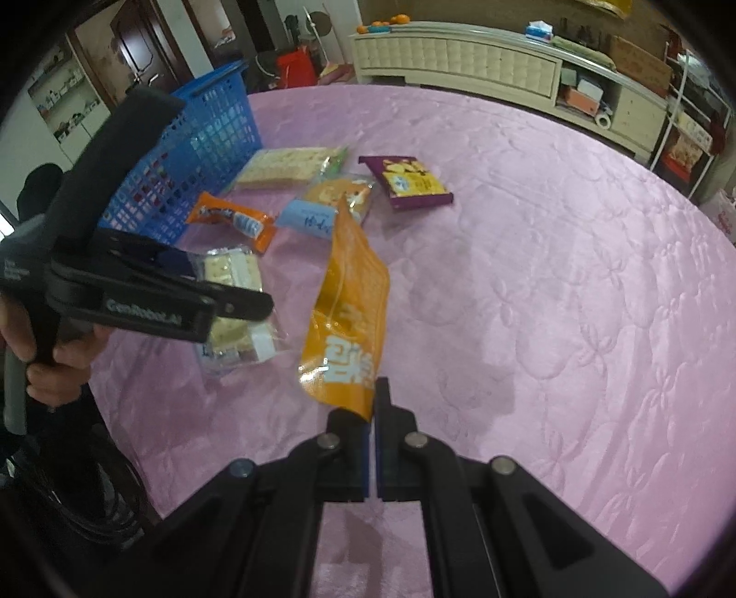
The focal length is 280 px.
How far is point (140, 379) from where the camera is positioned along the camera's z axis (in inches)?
7.07

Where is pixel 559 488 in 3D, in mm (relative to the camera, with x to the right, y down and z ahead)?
(106, 98, 108)

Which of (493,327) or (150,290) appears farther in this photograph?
(493,327)

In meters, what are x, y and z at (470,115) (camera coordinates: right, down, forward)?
(0.123, -0.242, 0.266)

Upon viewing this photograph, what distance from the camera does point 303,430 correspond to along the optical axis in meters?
0.147

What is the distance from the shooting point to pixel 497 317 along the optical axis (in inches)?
6.23

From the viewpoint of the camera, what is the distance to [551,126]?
0.242 meters

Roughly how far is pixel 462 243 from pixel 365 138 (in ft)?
0.583

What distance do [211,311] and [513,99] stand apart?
5.069ft

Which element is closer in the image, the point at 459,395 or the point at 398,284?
the point at 459,395

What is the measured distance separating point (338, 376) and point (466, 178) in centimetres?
20.5

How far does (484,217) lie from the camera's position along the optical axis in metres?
0.193

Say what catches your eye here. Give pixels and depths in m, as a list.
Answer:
- pink cloth (552, 275): 0.163 m
- orange pouch (347, 323): 0.107 m

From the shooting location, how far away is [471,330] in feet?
0.520

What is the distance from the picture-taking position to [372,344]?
114mm

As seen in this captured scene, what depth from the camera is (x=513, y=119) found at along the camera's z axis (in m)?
0.254

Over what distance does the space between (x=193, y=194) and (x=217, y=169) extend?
0.040m

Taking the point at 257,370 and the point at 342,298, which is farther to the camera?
the point at 257,370
